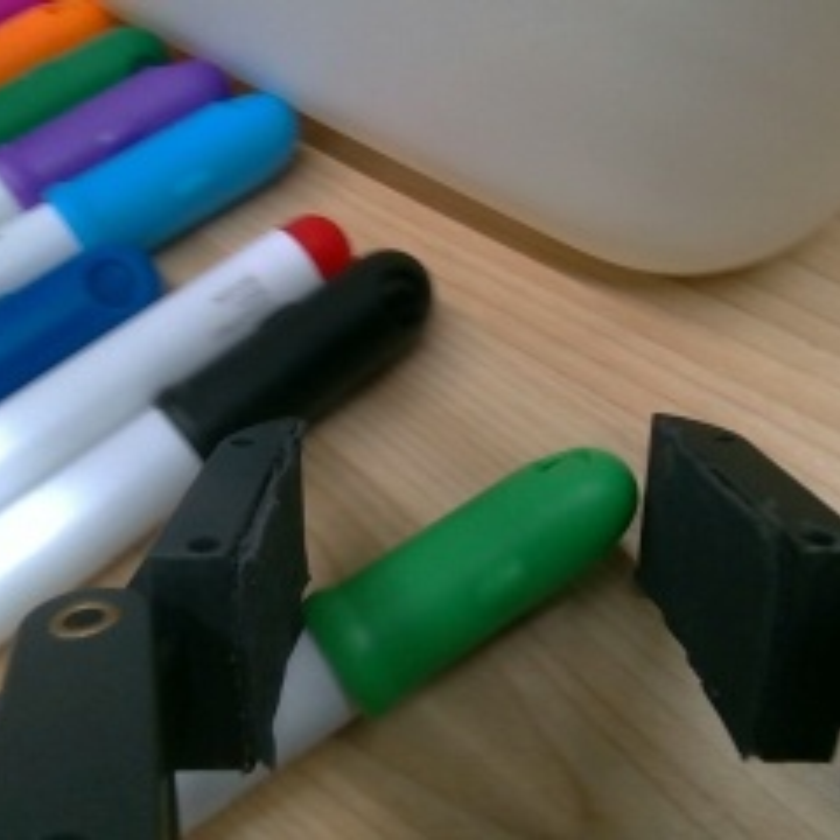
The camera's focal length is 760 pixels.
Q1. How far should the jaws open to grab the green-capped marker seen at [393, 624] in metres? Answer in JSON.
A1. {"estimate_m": 0.016}

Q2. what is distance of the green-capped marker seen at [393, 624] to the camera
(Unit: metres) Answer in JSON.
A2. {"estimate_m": 0.095}

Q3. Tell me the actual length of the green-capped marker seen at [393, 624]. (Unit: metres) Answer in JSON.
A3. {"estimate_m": 0.043}

